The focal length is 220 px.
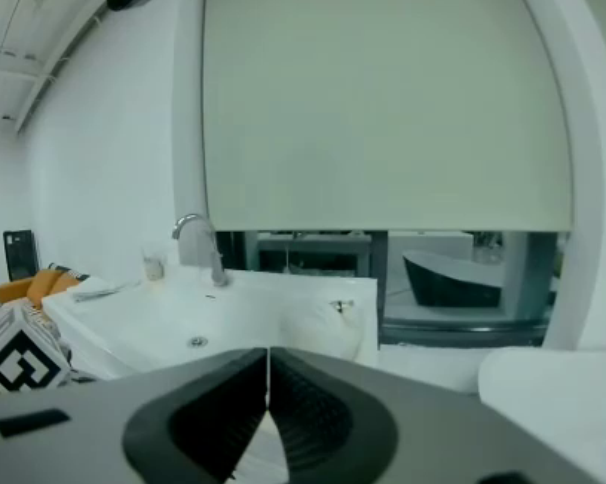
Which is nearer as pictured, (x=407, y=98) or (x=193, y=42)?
(x=407, y=98)

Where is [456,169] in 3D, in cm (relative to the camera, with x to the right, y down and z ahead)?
(51.9, -23.2, 66.8)

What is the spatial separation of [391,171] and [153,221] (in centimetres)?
97.9

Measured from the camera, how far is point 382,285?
863 millimetres

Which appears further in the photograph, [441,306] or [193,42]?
[441,306]

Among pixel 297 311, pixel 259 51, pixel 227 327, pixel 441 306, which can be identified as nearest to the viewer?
pixel 297 311

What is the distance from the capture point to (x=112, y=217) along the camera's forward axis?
0.952 metres

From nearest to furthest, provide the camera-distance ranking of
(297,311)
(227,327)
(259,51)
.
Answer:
1. (297,311)
2. (227,327)
3. (259,51)

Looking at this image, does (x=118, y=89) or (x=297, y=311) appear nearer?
(x=297, y=311)

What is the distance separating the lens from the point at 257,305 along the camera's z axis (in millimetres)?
636

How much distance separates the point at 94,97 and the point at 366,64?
1592 mm

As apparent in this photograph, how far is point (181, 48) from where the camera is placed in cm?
72.9

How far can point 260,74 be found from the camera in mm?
786

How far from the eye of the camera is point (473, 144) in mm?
638

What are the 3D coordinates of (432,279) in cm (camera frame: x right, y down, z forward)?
(78.4, 22.9, 127.7)

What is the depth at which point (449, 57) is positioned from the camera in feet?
1.952

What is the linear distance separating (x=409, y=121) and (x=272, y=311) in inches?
29.81

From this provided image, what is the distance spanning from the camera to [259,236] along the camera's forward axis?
154.4 centimetres

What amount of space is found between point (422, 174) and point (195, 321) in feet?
2.926

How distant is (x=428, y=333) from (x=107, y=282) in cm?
130.9

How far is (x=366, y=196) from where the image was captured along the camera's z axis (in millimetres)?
768

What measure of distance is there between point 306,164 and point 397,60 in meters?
0.514

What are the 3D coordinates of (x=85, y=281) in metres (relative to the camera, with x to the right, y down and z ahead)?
(-0.765, 0.152, 0.575)
